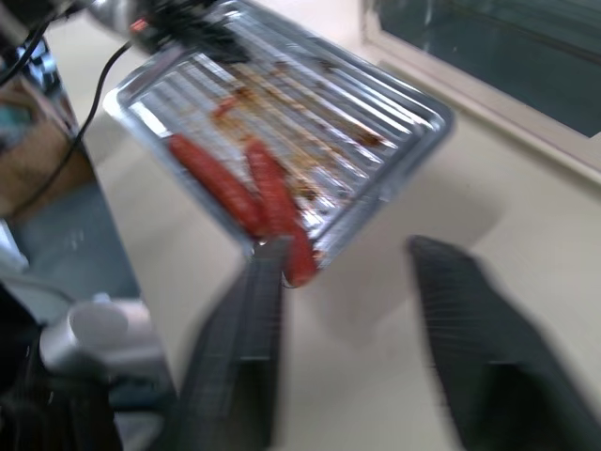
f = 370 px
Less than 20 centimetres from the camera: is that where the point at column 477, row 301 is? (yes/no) yes
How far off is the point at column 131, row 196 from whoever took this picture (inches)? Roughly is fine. around 14 inches
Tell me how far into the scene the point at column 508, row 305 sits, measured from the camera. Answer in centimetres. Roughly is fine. around 7 centimetres
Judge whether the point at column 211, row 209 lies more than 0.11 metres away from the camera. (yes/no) yes
